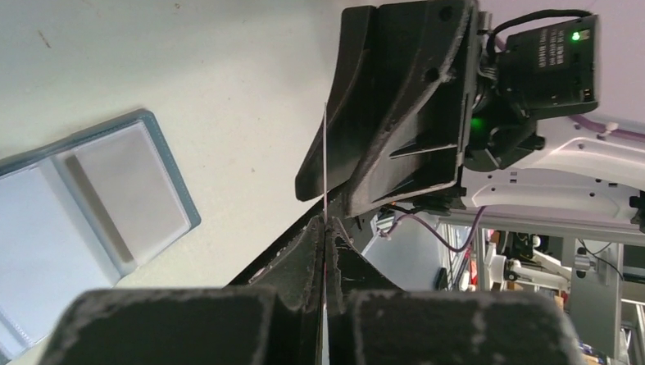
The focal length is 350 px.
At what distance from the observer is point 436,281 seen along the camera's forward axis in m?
0.925

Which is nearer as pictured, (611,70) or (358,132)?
(358,132)

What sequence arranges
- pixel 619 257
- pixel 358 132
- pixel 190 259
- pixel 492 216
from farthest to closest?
pixel 619 257 → pixel 492 216 → pixel 190 259 → pixel 358 132

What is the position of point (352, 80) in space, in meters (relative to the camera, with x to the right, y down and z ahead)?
(0.017, -0.057, 0.196)

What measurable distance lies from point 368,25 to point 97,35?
18.6 cm

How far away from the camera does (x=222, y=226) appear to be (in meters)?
0.339

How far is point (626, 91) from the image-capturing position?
605 mm

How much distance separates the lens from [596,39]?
0.689 ft

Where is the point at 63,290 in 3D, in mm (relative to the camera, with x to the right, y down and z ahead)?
(-165, 69, 225)

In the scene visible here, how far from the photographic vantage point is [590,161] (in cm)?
31.7

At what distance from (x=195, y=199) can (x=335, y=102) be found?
0.582 feet

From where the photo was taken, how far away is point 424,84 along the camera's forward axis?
0.573 ft

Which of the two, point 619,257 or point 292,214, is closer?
point 292,214

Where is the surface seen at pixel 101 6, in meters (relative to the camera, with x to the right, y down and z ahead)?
(-0.152, -0.121, 0.242)

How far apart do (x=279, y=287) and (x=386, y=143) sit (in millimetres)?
109

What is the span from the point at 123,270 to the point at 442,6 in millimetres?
270

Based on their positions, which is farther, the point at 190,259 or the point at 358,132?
the point at 190,259

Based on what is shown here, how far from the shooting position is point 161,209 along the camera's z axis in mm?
278

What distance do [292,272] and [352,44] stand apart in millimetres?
159

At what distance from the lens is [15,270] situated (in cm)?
20.7

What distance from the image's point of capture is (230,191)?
345 mm

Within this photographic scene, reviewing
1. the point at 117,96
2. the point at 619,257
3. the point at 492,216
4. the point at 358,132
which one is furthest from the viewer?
the point at 619,257

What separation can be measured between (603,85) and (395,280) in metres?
0.522
